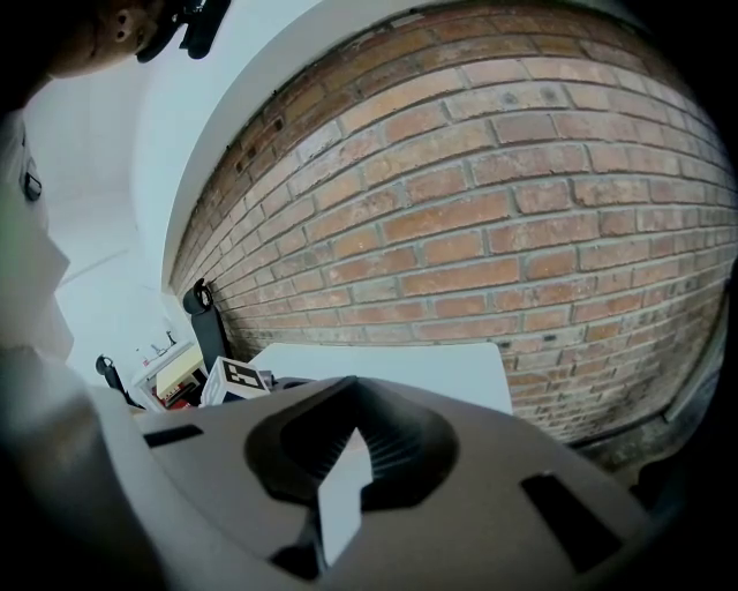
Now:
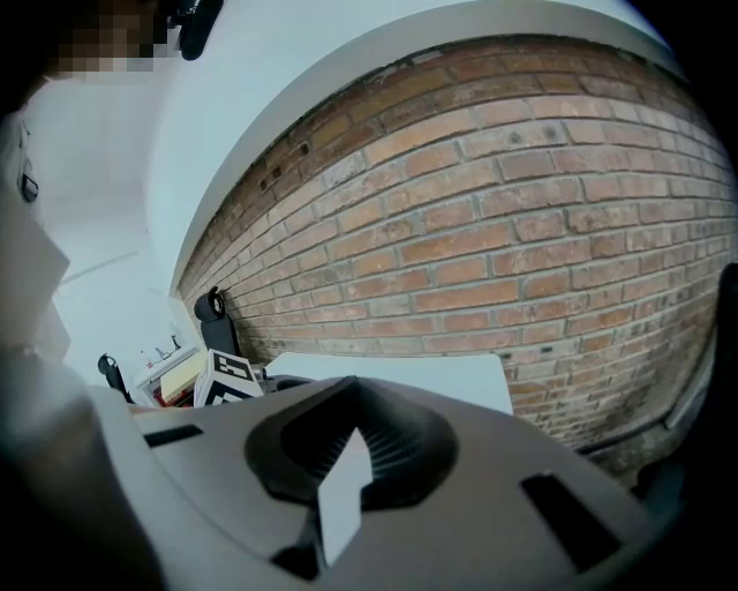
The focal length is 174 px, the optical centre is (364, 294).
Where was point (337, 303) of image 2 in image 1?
[319, 288]
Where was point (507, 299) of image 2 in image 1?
[507, 280]
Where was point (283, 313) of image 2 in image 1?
[267, 302]
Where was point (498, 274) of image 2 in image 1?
[496, 251]
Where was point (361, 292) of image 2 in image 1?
[343, 276]
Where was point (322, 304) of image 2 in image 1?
[304, 290]
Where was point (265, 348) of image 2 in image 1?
[254, 339]
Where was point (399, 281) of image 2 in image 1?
[384, 261]
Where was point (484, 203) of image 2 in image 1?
[478, 169]
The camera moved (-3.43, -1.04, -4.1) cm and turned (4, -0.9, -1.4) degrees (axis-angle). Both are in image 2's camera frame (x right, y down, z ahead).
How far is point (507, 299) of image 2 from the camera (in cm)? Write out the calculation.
Match in image 1: (507, 280)
Lens distortion: too large to triangulate
Depth by eye ≈ 30.5 cm
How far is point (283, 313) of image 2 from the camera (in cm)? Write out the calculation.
Match in image 1: (267, 302)
Lens distortion: too large to triangulate
Depth by eye ≈ 63.1 cm
